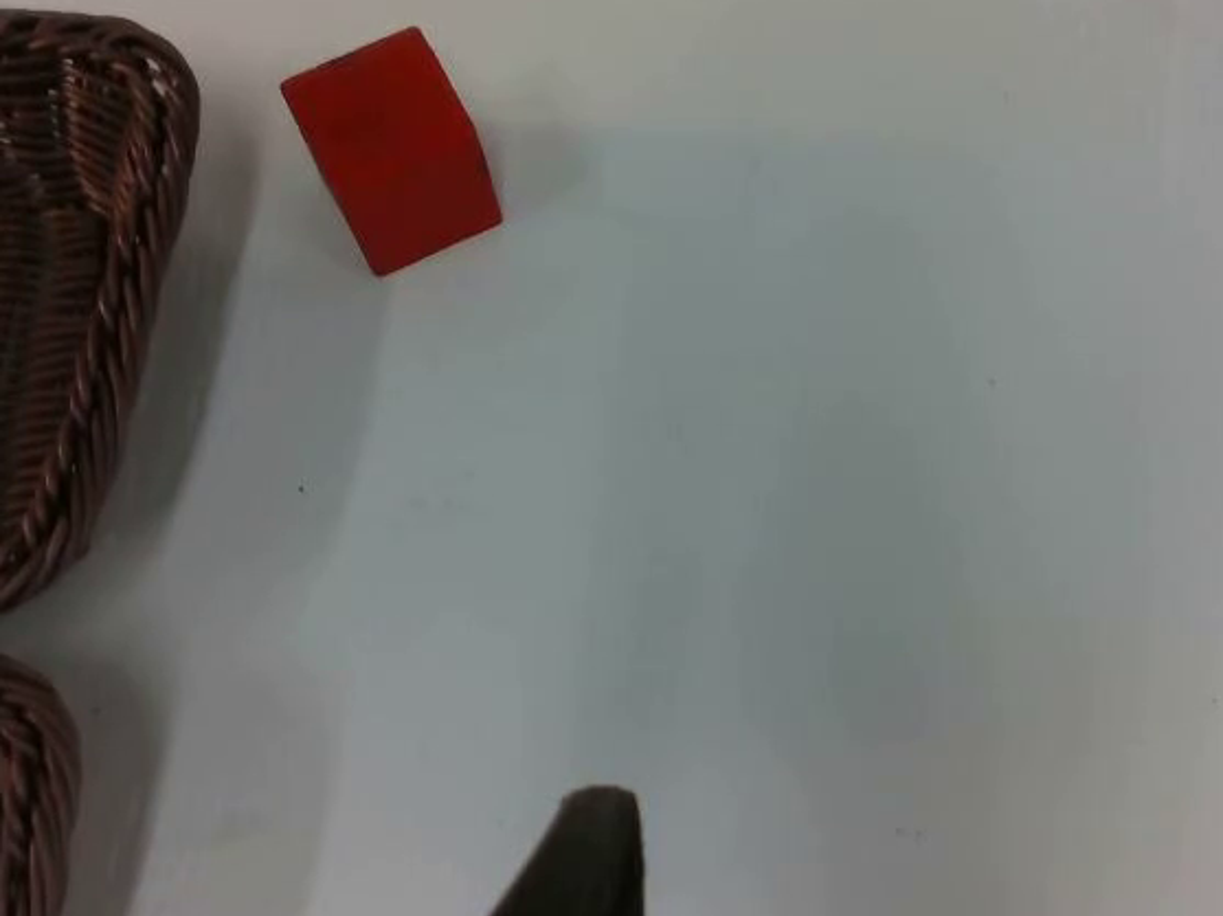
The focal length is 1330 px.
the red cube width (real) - 4.8cm
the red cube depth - 42.4cm
